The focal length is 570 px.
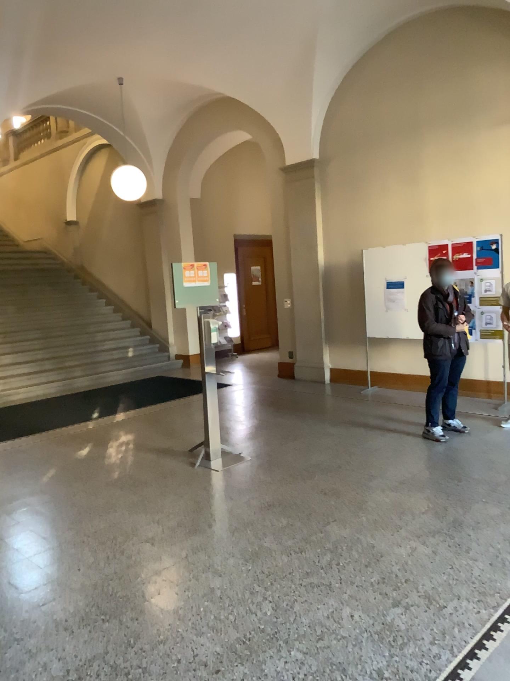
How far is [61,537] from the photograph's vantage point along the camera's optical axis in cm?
370

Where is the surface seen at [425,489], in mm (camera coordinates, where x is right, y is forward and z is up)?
(1242, 4121, -1134)

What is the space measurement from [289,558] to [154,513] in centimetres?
118

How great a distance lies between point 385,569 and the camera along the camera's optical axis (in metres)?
3.07

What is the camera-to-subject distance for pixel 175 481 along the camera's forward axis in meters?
4.61

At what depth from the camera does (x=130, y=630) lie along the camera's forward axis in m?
2.67

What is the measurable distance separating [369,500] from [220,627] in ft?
5.51

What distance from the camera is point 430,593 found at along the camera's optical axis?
282cm

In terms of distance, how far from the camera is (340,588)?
2.92m

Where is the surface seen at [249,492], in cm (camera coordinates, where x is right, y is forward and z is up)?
(-3, 428, -120)

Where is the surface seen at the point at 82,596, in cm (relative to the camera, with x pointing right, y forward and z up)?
(-90, 298, -138)

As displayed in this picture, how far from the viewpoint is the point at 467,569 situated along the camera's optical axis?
3.02m

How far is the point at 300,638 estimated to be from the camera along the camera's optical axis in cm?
254

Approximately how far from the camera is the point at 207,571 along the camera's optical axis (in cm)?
316
